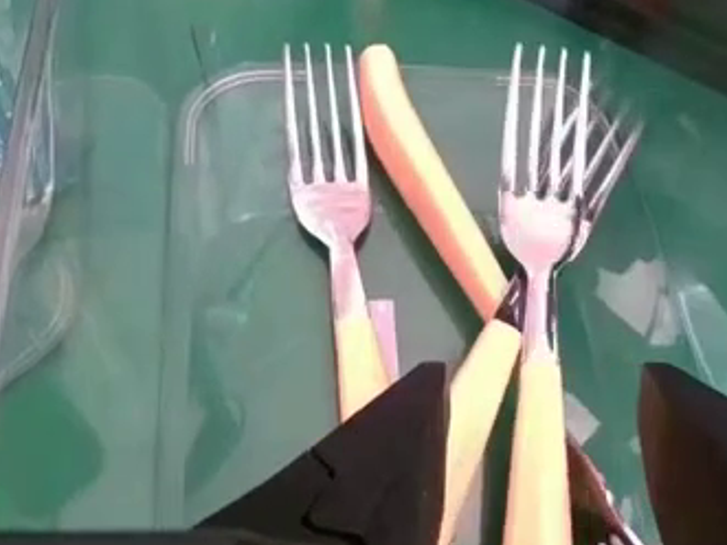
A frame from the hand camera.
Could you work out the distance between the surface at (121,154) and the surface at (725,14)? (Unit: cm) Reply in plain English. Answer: I'd say 21.6 cm.
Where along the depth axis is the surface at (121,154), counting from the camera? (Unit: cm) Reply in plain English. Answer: Around 22.7 cm.
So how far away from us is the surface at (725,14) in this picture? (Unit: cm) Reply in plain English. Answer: That's 24.7 cm.
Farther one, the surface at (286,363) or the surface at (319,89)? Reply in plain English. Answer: The surface at (319,89).
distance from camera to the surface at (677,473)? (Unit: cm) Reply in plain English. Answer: I'd estimate 8.2 cm.
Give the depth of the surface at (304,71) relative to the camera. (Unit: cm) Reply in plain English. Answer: I'd say 24.8 cm.
